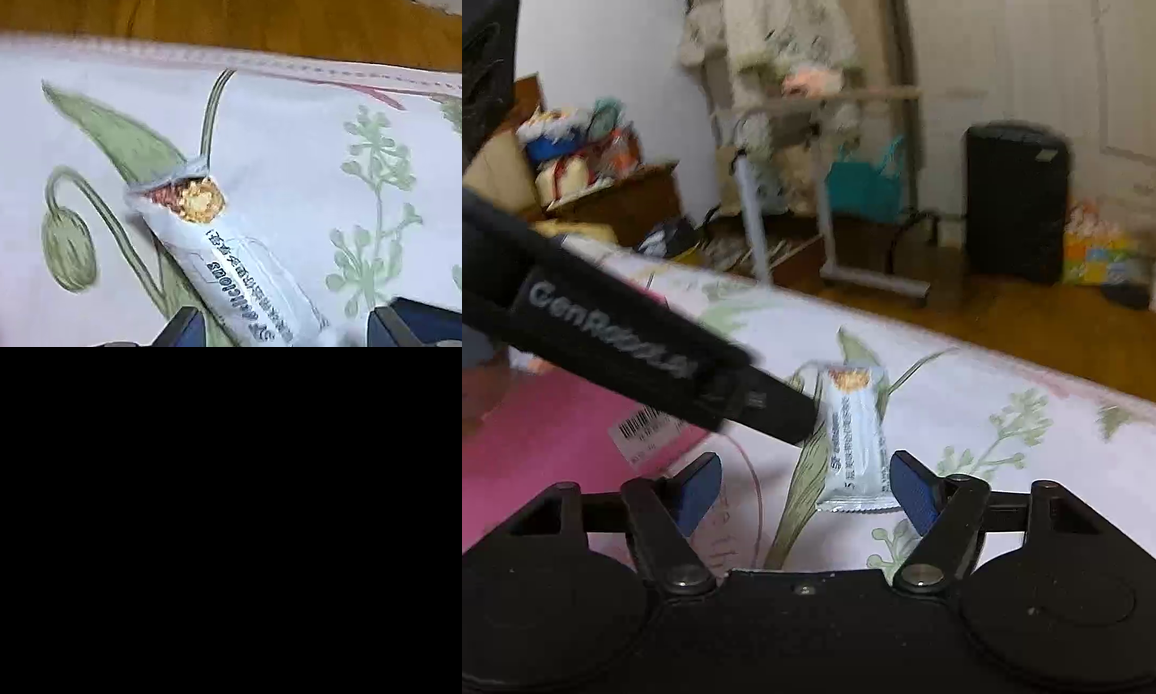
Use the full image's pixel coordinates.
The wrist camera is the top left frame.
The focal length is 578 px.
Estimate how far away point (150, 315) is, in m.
0.232
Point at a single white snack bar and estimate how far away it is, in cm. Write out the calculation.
Position in the image: (244, 280)
Edges: (190, 283), (253, 238)
Apparent span = √((253 - 190)² + (283 - 238)²) = 77 px
Physical span ≈ 3.1 cm
Depth = focal length · physical span / apparent span = 578 · 3.1 / 77 = 23.3 cm
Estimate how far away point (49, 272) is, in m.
0.231
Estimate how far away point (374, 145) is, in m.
0.319
